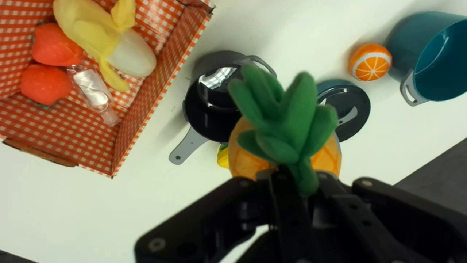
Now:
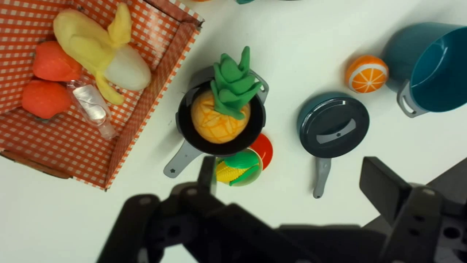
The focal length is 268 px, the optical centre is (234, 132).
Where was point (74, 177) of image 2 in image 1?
[80, 165]
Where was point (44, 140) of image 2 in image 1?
[46, 127]
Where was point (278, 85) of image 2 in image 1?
[283, 72]
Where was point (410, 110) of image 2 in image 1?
[412, 99]
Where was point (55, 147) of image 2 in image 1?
[58, 134]
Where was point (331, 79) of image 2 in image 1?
[335, 66]
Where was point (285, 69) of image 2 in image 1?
[290, 56]
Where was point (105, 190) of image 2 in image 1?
[111, 177]
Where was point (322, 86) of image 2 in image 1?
[325, 73]
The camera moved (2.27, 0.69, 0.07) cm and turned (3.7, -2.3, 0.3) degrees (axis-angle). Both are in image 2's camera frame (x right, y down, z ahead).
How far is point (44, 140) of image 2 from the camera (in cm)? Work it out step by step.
Match in image 1: (46, 127)
Lens distortion: small
With the camera's turn undone = (46, 127) rotated by (-3.7, 2.3, -0.3) degrees = (61, 145)
Shift in x = 61 − 44 = 17 px
Pixels from centre = 61 − 234 = -173 px
Depth = (focal length × move right − pixels from centre × move ahead) ÷ shift = (268 × 2.27 − (-173) × 0.07) ÷ 17 = (608.36 − (-12.11)) ÷ 17 = 620.47 ÷ 17 = 36.5 cm
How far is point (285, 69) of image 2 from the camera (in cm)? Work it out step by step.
Match in image 1: (290, 56)
Lens distortion: small
With the camera's turn undone = (290, 56) rotated by (-3.7, 2.3, -0.3) degrees = (300, 73)
Shift in x = 300 − 285 = 15 px
Pixels from centre = 300 − 234 = 66 px
Depth = (focal length × move right − pixels from centre × move ahead) ÷ shift = (268 × 2.27 − 66 × 0.07) ÷ 15 = (608.36 − 4.62) ÷ 15 = 603.74 ÷ 15 = 40.2 cm
